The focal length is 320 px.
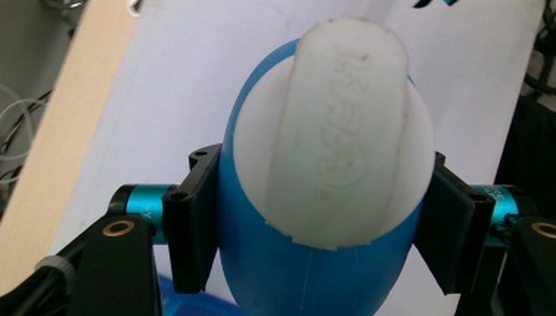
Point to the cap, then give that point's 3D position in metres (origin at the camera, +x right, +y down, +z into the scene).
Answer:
(336, 132), at (0.012, -0.005, 0.062)

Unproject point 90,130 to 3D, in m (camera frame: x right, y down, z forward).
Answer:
(-0.255, -0.037, 0.441)

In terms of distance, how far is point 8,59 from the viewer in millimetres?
1228

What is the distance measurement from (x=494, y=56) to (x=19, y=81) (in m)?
1.49

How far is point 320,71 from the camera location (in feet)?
0.21

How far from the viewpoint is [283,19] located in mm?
424

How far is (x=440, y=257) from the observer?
0.276 feet

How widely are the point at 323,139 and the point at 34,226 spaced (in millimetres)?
521

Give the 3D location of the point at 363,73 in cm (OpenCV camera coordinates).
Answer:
(1.7, -1.7, 6.3)

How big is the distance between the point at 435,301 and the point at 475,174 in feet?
0.53

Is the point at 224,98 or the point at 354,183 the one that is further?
the point at 224,98

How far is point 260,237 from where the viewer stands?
0.08 m

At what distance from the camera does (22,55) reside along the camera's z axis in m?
1.23

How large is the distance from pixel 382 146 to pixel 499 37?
0.45m

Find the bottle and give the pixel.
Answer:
[304, 279]

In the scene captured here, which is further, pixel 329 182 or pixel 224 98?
pixel 224 98

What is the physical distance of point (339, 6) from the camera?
1.370ft

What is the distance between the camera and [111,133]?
1.402ft

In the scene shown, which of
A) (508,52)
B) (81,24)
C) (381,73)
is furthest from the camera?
(81,24)
